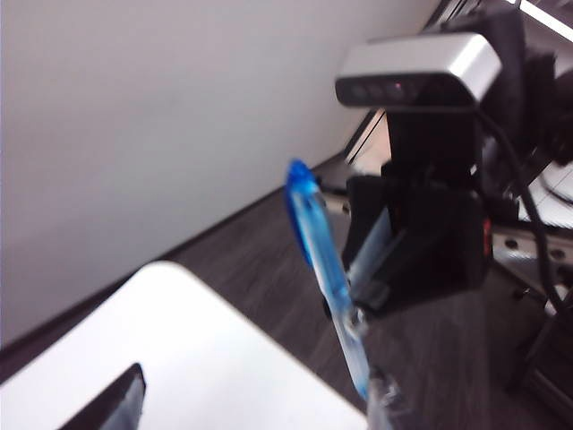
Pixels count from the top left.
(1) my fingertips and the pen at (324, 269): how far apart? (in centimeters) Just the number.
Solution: 8.4
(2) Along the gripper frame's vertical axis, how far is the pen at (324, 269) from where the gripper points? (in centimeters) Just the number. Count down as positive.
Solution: 2.5
